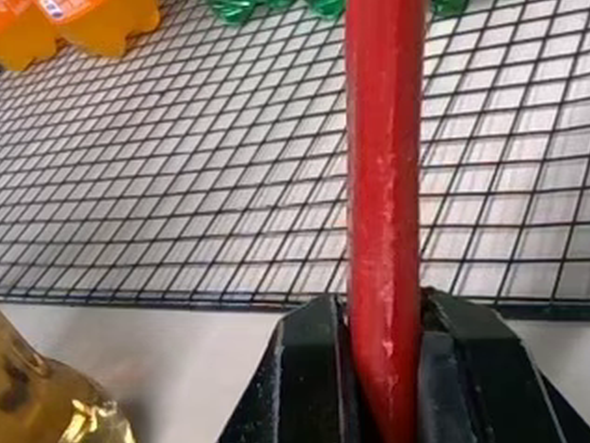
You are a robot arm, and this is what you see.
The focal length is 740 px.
**Question:** I want to know how far the flat red plastic opener at (x=384, y=82) is from the spot at pixel (x=352, y=112).
**Answer:** approx 0.4 centimetres

**Question:** What's the camera's distance to the flat red plastic opener at (x=384, y=82)?
**Answer:** The depth is 6.9 centimetres.

**Question:** Check the photo: how much farther is the spot at pixel (x=47, y=82) than the spot at pixel (x=322, y=194)?
**Answer:** Around 21.6 centimetres deeper.

**Question:** depth of the spot at pixel (x=293, y=285)
**Answer:** 21.4 centimetres.

**Question:** what is distance of the spot at pixel (x=278, y=201) to the camera
**Answer:** Somewhere near 24.7 centimetres.

**Question:** What's the camera depth reading for the spot at pixel (x=69, y=228)?
**Answer:** Somewhere near 30.4 centimetres.

